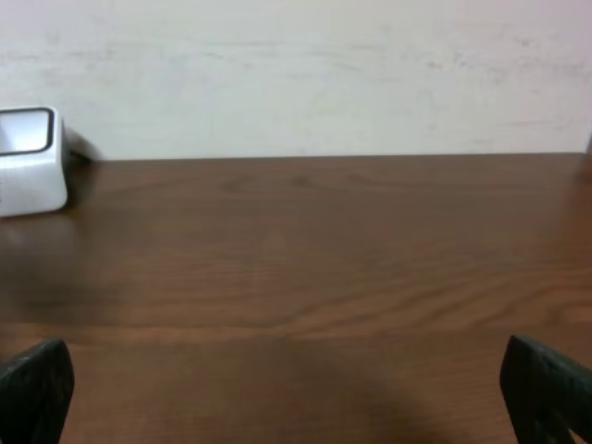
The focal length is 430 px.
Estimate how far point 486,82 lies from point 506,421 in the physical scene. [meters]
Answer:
0.481 meters
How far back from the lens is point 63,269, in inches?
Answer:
14.9 inches
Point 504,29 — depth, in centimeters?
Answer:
56.7 centimeters
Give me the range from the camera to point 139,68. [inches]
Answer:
21.0 inches
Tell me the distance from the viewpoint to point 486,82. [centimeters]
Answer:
60.1 centimeters
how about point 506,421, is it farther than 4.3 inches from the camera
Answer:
yes
